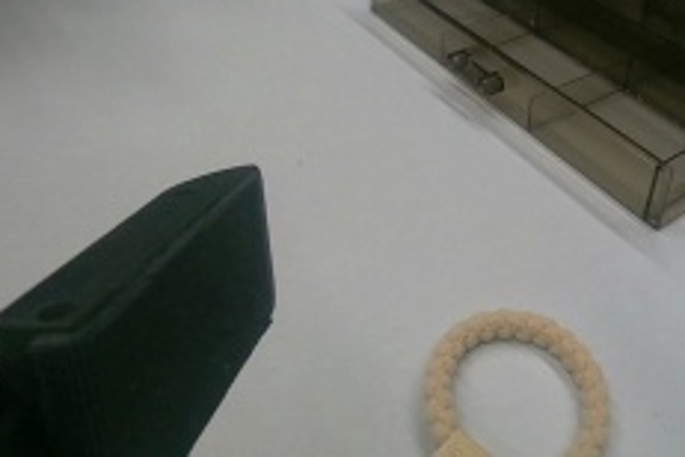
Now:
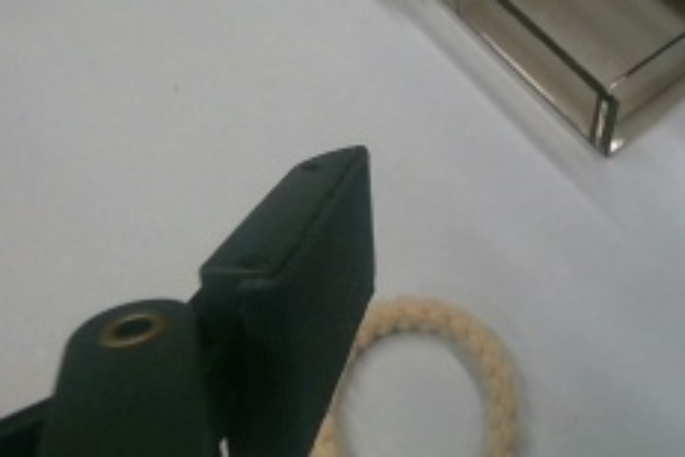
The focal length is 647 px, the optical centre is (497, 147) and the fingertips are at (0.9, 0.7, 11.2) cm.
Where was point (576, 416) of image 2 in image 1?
[657, 411]
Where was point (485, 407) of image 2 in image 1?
[579, 394]
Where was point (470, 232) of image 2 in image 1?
[550, 275]
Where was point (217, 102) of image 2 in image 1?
[332, 174]
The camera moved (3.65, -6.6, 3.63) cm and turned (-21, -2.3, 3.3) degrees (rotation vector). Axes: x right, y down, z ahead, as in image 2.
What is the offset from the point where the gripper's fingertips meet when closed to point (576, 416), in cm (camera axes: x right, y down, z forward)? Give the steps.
In image 1: (657, 411)
Lens distortion: small
With the camera's turn undone = (657, 411) rotated by (21, 2.3, -3.3) degrees = (680, 152)
Shift in y = 152 - 416 = -264 px
Pixels from centre = 152 - 147 = 5 px
Depth = (focal length * move down - pixels from centre * move ahead) / shift = (647 * (-6.6) - 5 * 3.63) / (-264) = (-4270.2 - 18.15) / (-264) = -4288.35 / (-264) = 16.2 cm
Right of the camera = (x - centre x) * depth / focal length = (576 - 497) * 16.2 / 647 = 2.0 cm
Down from the camera = (y - centre y) * depth / focal length = (416 - 147) * 16.2 / 647 = 6.7 cm
From the fingertips = (right, down, depth) - fingertips = (2.0, 6.7, 16.2) - (0.9, 0.7, 11.2) = (1.1, 6.0, 5.0) cm
Between the fingers? no
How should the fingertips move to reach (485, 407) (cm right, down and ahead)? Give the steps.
In image 1: (579, 394)
Lens distortion: small
With the camera's turn undone = (579, 394) rotated by (21, 2.3, -3.3) degrees = (606, 141)
Shift in y = 141 - 407 = -266 px
Pixels from centre = 141 - 147 = -6 px
Depth = (focal length * move down - pixels from centre * move ahead) / shift = (647 * (-6.6) - (-6) * 3.63) / (-266) = (-4270.2 - (-21.78)) / (-266) = -4248.42 / (-266) = 16.0 cm
Right of the camera = (x - centre x) * depth / focal length = (485 - 497) * 16.0 / 647 = -0.3 cm
Down from the camera = (y - centre y) * depth / focal length = (407 - 147) * 16.0 / 647 = 6.4 cm
From the fingertips = (right, down, depth) - fingertips = (-0.3, 6.4, 16.0) - (0.9, 0.7, 11.2) = (-1.2, 5.7, 4.8) cm
Between the fingers? no
